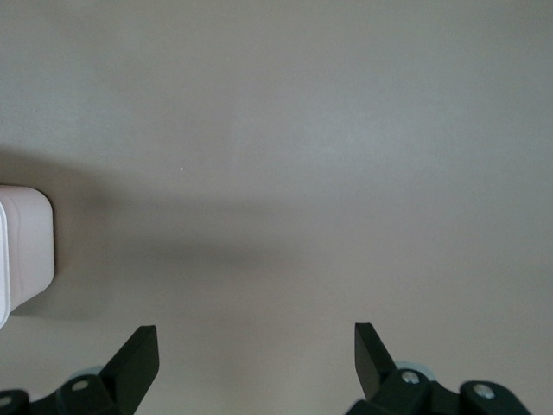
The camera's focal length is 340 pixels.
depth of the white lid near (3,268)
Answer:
Around 0.469 metres
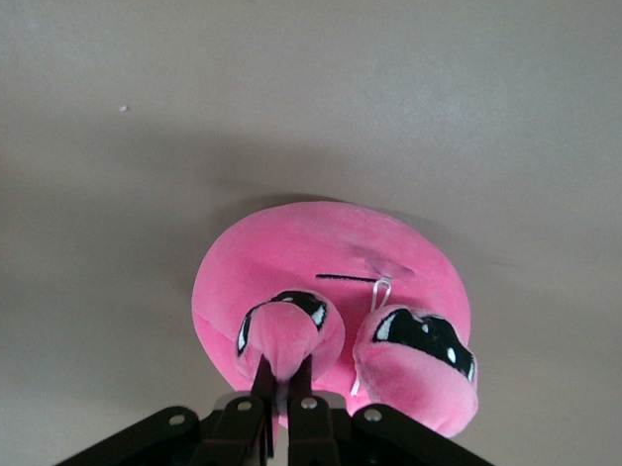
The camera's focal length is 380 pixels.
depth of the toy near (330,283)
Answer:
Around 0.210 metres
